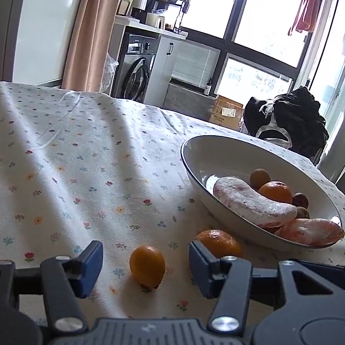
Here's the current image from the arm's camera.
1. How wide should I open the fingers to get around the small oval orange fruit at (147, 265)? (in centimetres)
2 cm.
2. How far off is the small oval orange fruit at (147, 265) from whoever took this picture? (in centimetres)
16 cm.
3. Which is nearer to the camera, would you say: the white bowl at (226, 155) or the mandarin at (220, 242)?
The mandarin.
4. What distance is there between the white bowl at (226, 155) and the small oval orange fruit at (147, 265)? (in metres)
0.22 m.
